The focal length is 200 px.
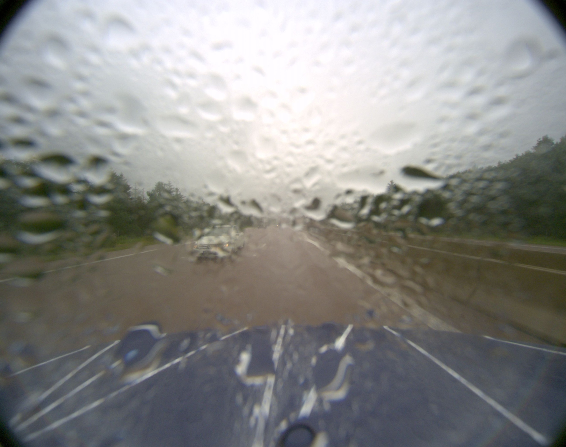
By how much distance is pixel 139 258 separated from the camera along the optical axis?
10865 millimetres

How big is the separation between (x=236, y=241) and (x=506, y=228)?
178ft

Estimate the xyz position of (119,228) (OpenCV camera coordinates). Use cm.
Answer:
(-2506, 42, 3027)

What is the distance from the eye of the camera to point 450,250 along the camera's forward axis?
671 cm

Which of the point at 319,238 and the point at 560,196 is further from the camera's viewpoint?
the point at 560,196

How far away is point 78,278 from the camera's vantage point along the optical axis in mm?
6816

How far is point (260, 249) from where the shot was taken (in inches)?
504

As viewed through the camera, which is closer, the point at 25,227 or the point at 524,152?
the point at 25,227

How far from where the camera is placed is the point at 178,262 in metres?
9.27

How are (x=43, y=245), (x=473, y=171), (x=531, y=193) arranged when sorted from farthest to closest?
(x=473, y=171)
(x=531, y=193)
(x=43, y=245)

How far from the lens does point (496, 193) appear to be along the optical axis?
42.6 m

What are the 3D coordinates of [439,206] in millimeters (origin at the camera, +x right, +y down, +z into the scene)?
(32555, -4067, 41543)

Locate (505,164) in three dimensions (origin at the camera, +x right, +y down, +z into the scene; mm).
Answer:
(48975, -13454, 44035)

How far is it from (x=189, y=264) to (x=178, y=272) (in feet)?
4.61

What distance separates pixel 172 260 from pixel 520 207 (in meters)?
56.7

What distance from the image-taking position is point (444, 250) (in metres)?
6.94

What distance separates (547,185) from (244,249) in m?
51.4

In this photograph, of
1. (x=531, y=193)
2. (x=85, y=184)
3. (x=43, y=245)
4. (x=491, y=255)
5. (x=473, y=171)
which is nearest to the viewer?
(x=491, y=255)

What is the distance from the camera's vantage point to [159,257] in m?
11.0

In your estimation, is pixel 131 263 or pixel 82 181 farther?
pixel 82 181

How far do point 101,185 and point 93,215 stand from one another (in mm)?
6341

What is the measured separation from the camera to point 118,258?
1085 centimetres

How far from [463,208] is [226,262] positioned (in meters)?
59.0
